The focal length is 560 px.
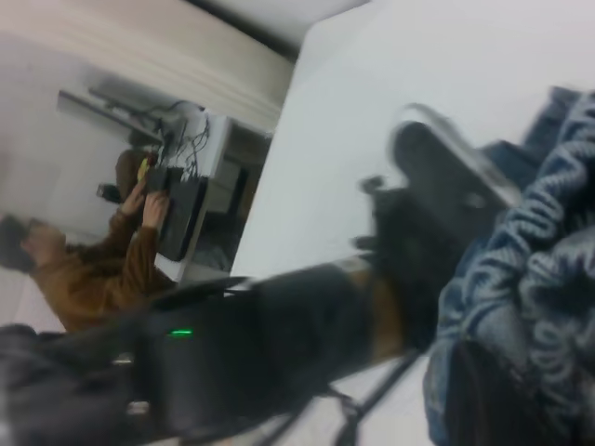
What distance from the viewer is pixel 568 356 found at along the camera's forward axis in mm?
116

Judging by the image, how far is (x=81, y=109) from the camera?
9.164 feet

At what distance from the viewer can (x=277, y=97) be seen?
1.143m

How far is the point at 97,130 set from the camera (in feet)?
9.351

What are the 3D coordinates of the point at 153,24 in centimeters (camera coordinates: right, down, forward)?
(-24.6, -36.0, 101.1)

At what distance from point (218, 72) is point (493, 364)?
3.394 feet

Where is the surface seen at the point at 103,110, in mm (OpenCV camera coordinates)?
(-935, -583, 2820)

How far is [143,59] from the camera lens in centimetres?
101.9

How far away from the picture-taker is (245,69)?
1.101 meters

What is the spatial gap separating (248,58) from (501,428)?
1.081 metres

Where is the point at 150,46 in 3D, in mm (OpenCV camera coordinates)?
(-254, -323, 1017)

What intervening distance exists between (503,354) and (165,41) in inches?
40.07

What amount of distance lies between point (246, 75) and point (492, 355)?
3.438 feet

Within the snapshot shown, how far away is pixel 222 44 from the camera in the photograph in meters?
1.073

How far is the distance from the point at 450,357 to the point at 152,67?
3.295ft

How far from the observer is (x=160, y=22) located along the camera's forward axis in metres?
1.015

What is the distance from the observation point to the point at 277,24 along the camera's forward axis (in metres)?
1.066
